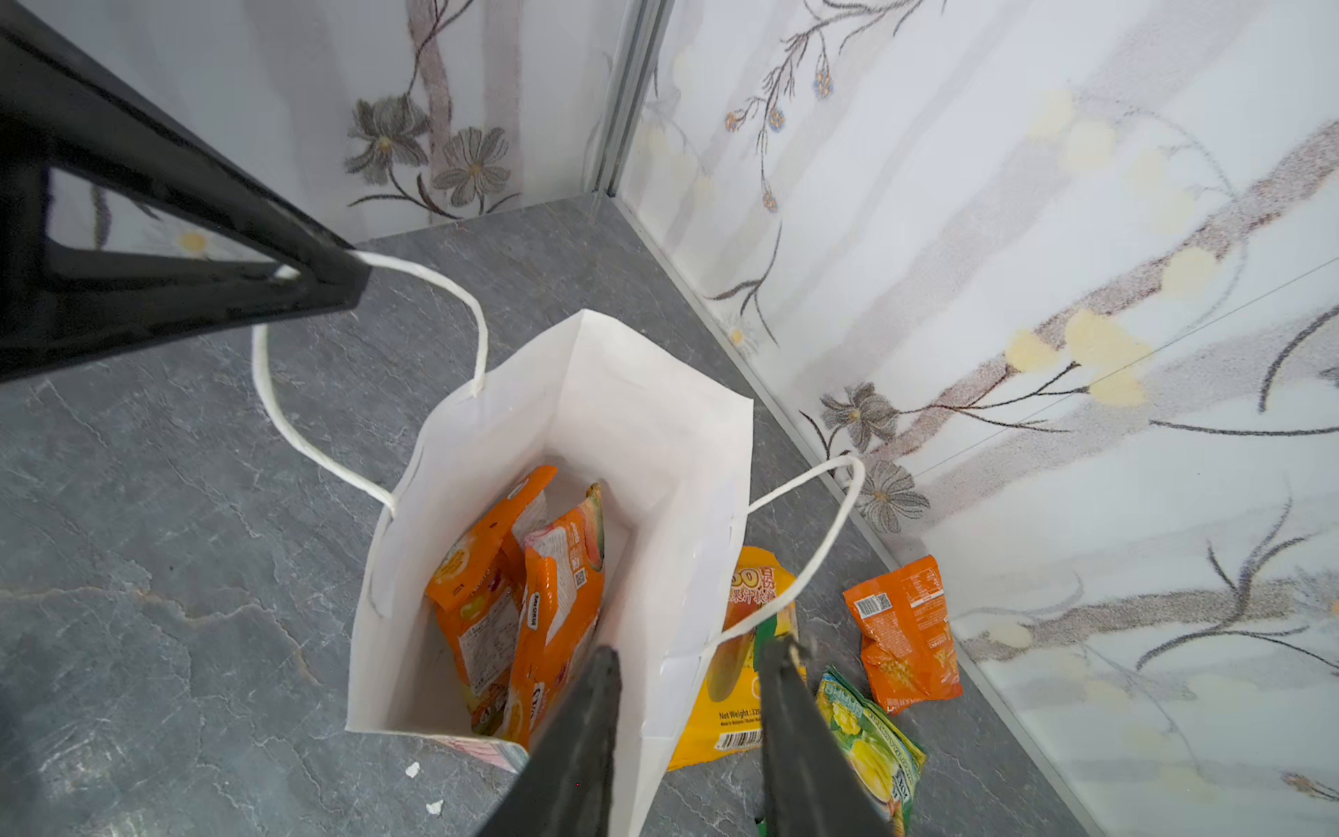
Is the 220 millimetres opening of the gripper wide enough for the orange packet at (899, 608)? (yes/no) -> Yes
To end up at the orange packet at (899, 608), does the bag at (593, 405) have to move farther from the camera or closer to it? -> farther
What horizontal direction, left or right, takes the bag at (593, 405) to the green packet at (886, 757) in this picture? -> right
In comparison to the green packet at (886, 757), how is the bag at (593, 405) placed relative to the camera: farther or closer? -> closer
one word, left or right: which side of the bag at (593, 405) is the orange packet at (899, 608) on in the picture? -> right
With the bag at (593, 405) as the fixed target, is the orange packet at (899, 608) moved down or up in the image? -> up
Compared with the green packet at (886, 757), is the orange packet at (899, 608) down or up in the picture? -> up
